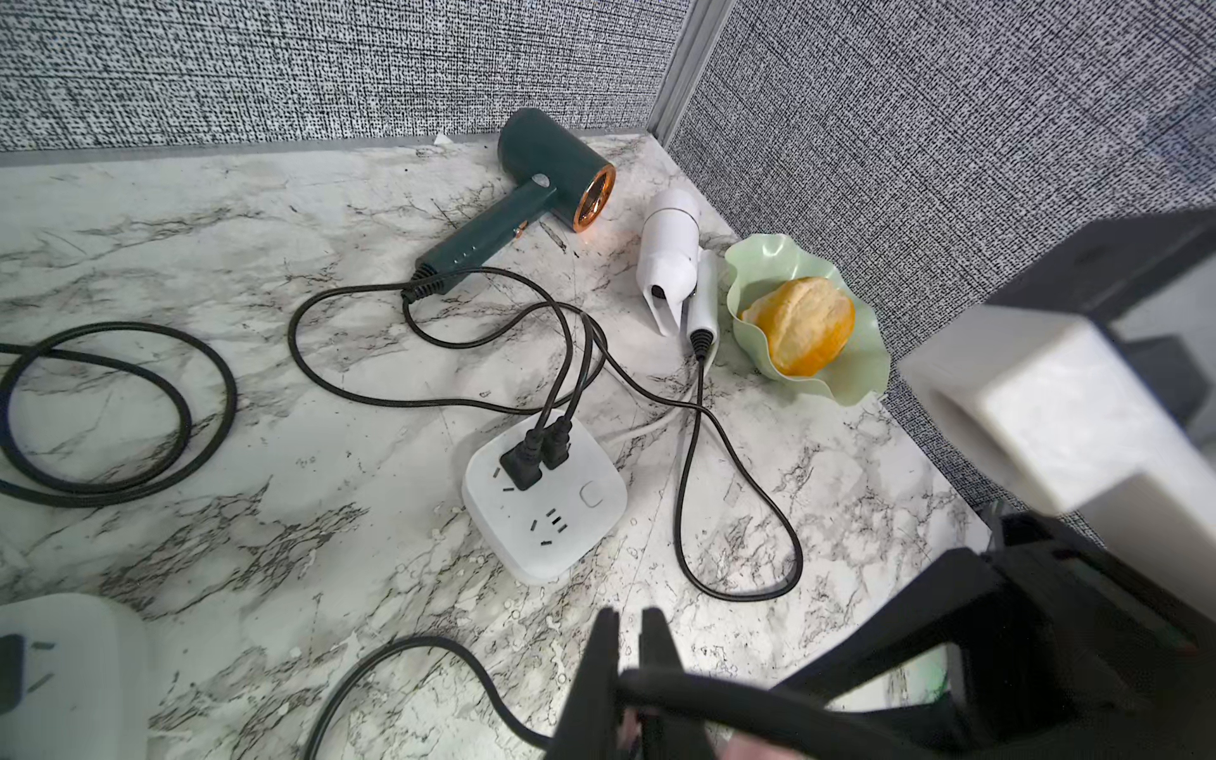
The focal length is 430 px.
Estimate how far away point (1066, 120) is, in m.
0.41
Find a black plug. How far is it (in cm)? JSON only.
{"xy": [555, 449], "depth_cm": 28.8}
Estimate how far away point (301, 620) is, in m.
0.23
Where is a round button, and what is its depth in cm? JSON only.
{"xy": [593, 494], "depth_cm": 30.3}
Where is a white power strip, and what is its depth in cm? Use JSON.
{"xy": [542, 526], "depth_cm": 27.8}
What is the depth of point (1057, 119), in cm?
41.6
